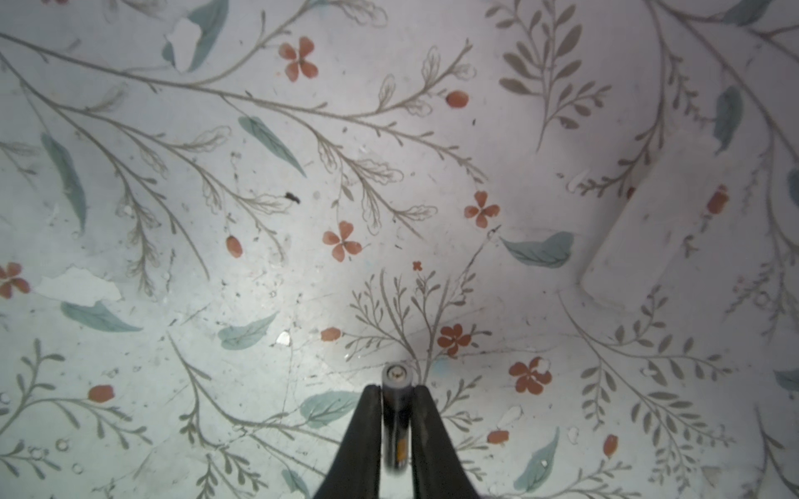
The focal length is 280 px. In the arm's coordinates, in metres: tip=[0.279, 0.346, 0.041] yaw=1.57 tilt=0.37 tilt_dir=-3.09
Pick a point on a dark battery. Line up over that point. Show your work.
Dark battery: pixel (395, 421)
Where the gripper would land: (393, 402)
Offset right in the image ≈ 0.001 m
Offset up in the image ≈ -0.002 m
Image right, in the arm's axes = (cos(yaw), sin(yaw)) = (cos(1.57), sin(1.57)) = (0.001, 1.000)
Image up, in the arm's axes = (-sin(yaw), cos(yaw)) = (-1.000, 0.001)
Move = offset right · image right + offset up · image up = 0.001 · (0.001, 1.000) + (-0.002) · (-1.000, 0.001) = (0.002, 0.001) m
Goal = tip + move = (0.279, 0.346) + (0.002, 0.001) = (0.281, 0.347) m
Length of the move = √(0.002² + 0.001²) = 0.002 m
Lined up to begin with (within 0.02 m)? 0.002 < 0.02, so yes
